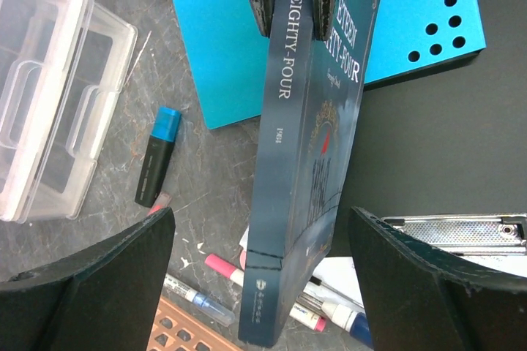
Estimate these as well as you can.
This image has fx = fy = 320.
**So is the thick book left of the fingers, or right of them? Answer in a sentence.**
Relative to my fingers, the thick book is on my right.

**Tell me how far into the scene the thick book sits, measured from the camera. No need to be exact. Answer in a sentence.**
Measured from the camera, the thick book is 12 cm away.

